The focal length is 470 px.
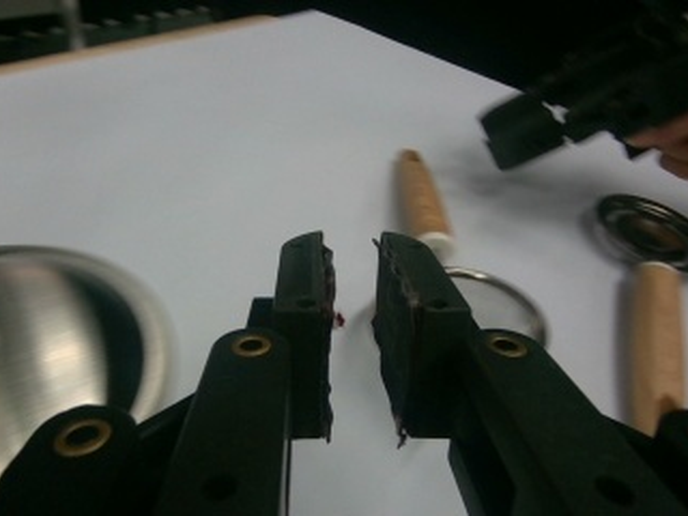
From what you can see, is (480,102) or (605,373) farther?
(480,102)

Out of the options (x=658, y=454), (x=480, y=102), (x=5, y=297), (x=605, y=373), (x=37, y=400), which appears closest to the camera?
(x=658, y=454)

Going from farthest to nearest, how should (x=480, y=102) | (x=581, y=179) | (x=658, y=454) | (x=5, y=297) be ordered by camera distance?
(x=480, y=102), (x=581, y=179), (x=5, y=297), (x=658, y=454)

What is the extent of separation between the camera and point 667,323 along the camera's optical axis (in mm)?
233

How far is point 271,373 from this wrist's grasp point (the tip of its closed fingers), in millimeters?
50

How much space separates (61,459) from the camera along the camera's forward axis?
0.052 meters

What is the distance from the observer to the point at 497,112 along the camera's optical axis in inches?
11.96

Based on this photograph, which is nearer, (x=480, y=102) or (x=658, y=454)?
(x=658, y=454)

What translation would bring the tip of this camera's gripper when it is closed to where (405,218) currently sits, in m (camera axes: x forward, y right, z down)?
(0.178, 0.036, -0.026)

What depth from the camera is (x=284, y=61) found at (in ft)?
1.478

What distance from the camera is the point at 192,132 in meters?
0.321

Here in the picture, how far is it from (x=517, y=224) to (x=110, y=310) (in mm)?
244

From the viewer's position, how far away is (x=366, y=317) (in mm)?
224

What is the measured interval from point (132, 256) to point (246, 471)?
20.0 centimetres

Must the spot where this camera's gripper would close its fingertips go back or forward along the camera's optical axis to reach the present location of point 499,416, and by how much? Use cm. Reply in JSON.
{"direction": "back", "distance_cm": 5.0}

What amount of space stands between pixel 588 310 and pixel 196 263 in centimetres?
20.7

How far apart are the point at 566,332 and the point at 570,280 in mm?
44

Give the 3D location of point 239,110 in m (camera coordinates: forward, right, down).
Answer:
(0.358, -0.081, -0.115)

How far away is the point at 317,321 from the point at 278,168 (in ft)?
0.794

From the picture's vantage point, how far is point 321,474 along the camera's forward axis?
6.49 inches

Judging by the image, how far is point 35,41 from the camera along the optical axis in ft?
5.271

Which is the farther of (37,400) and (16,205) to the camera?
(16,205)

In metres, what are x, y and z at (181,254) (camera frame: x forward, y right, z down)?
(0.231, -0.083, -0.002)

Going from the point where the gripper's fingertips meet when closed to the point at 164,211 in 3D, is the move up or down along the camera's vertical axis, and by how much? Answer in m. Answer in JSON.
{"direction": "up", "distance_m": 0.028}

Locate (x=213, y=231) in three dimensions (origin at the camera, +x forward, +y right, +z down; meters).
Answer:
(0.248, -0.071, -0.015)

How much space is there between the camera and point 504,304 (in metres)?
0.250

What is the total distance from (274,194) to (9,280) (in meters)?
0.146
